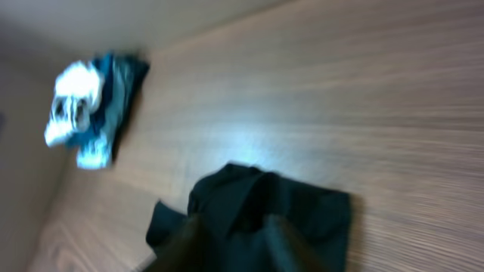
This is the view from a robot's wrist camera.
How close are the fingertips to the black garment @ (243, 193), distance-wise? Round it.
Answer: Roughly 24 cm.
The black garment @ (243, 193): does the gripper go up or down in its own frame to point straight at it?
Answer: Down.
